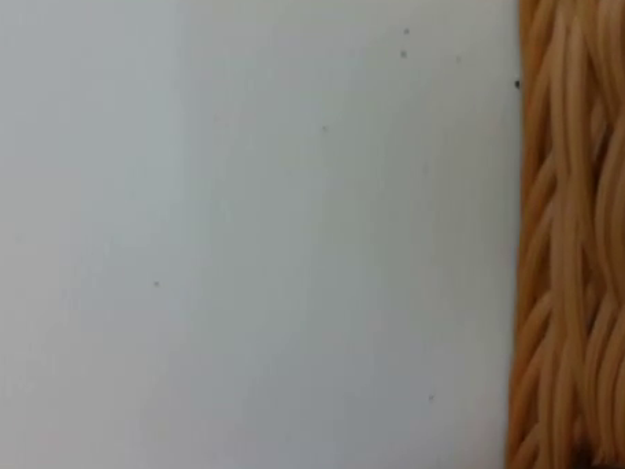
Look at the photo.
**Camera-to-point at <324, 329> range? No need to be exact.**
Its depth is about 5 inches.

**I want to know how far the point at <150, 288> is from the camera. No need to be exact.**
Roughly 5 inches.

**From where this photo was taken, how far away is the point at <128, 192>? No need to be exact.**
The camera is 5 inches from the point at <128, 192>.

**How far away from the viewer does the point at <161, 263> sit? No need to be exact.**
I'd estimate 5 inches.

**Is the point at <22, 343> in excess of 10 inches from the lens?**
nope

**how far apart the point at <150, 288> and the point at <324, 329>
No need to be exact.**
Estimated: 1 inch.

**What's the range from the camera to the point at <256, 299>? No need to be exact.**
5 inches from the camera.

